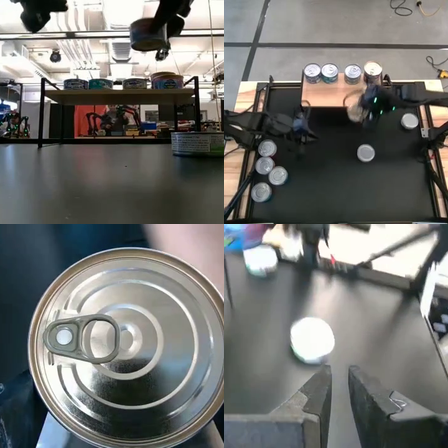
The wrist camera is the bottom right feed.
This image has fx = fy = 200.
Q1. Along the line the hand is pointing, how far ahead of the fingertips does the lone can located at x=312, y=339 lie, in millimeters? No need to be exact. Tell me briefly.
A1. Still 283 millimeters.

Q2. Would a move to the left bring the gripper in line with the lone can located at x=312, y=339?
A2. Yes

